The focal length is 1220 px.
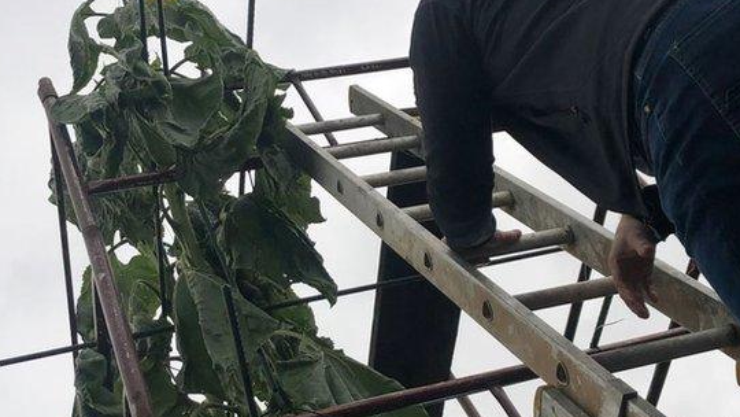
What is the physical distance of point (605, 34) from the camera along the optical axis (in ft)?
6.47

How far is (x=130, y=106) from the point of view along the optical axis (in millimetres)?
3575

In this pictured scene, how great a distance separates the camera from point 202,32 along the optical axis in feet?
12.9

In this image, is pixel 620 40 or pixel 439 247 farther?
pixel 439 247

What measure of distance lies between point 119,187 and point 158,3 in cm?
54

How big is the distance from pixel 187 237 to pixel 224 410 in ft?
1.84

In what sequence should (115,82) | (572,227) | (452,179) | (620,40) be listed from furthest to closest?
(115,82) > (572,227) > (452,179) > (620,40)

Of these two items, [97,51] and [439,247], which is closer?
[439,247]

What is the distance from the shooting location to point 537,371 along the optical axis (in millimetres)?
2153

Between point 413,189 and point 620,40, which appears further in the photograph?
point 413,189

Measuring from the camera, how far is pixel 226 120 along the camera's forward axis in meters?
3.79

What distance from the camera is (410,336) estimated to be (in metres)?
4.13

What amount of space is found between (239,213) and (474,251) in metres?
1.25

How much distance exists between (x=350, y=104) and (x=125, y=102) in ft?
4.11

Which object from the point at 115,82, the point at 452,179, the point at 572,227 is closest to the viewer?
the point at 452,179

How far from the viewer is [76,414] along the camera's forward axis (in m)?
3.41

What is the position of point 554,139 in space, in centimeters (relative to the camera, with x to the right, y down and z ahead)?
(34, -13, 225)

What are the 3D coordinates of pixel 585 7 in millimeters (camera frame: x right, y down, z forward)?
(362, -337, 2071)

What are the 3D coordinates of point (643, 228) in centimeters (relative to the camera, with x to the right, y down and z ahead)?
(50, 4, 226)

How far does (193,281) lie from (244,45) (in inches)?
39.2

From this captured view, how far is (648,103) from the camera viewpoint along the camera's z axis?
180 cm

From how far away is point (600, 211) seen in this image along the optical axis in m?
3.62

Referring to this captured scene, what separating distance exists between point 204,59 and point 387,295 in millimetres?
976
